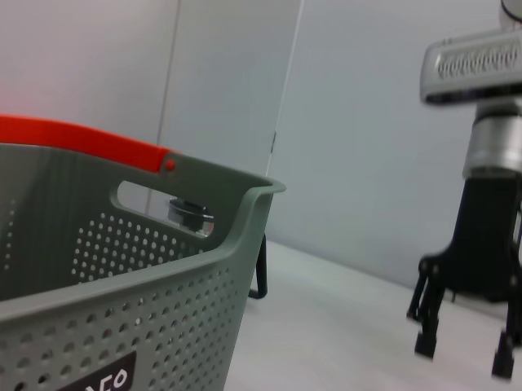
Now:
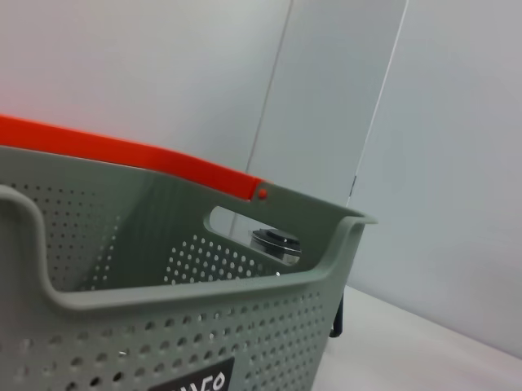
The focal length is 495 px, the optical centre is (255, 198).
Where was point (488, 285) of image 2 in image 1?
[403, 230]
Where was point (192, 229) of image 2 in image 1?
[99, 207]
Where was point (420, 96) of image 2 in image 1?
[332, 48]
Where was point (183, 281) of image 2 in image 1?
[95, 262]
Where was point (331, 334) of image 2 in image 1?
[255, 296]
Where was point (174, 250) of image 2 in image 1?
[81, 230]
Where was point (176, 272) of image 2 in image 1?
[86, 253]
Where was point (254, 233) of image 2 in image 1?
[171, 202]
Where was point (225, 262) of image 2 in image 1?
[137, 239]
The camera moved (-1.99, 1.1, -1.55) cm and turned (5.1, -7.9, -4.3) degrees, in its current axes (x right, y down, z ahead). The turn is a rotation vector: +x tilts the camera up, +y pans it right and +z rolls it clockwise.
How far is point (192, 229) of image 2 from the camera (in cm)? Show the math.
In image 1: (99, 207)
Lens distortion: small
Corrected for the turn = (99, 207) rotated by (-5.1, 7.9, 4.3) degrees = (169, 241)
Disparity in x = 169 - 192 = -23 px
Pixels from centre = 169 - 255 = -86 px
Depth = (focal length * move right - pixels from centre * move ahead) / disparity = (495 * (-1.99) - (-86) * (-1.55)) / (-23) = (-985.05 - 133.3) / (-23) = -1118.35 / (-23) = 48.6 cm
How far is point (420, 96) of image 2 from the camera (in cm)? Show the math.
In image 1: (332, 48)
Lens distortion: small
Corrected for the turn = (332, 48) rotated by (-5.1, 7.9, 4.3) degrees = (411, 100)
Disparity in x = 411 - 420 = -9 px, too small to triangulate
Depth by eye ~ 93.7 cm
